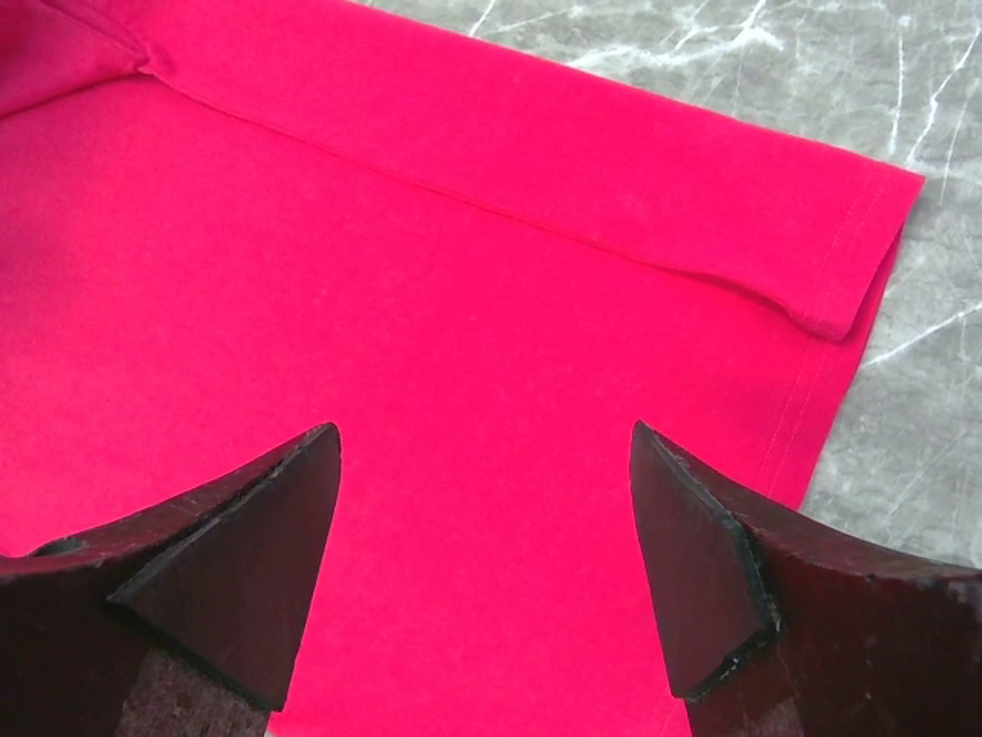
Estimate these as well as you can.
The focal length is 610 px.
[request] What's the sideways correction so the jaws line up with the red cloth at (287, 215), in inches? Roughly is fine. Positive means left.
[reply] 5
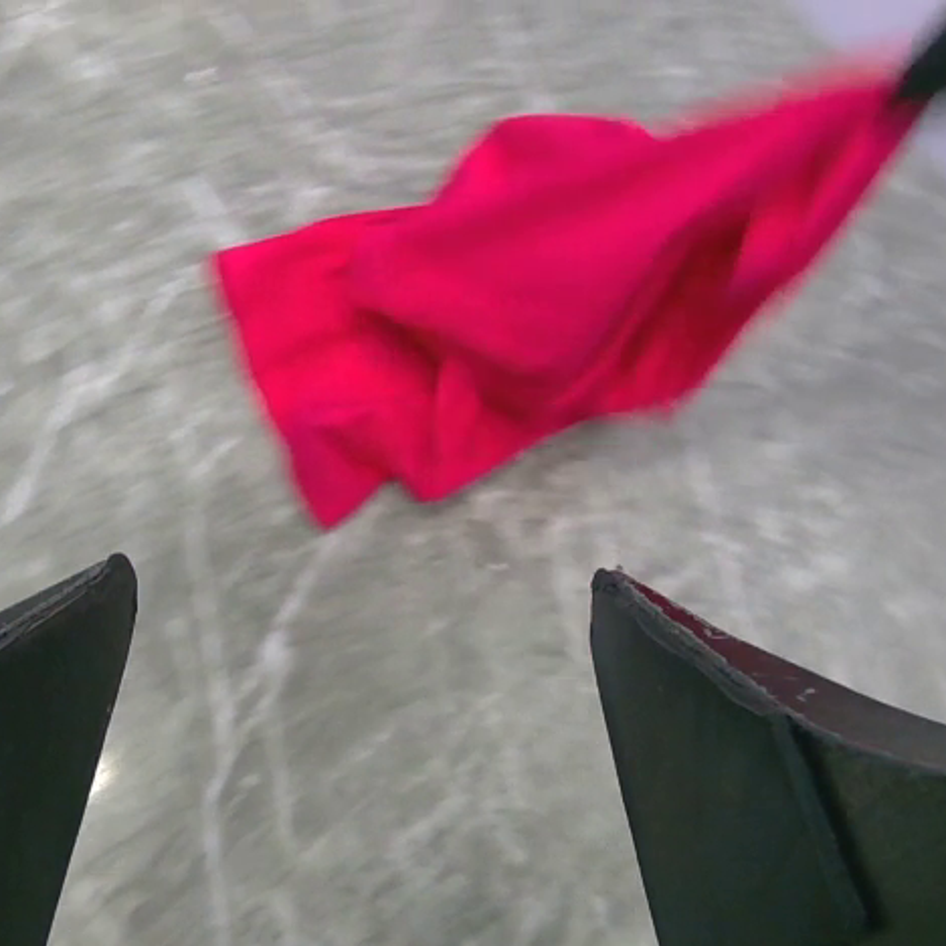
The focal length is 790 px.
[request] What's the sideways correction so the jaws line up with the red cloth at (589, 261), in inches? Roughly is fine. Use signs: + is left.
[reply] -4
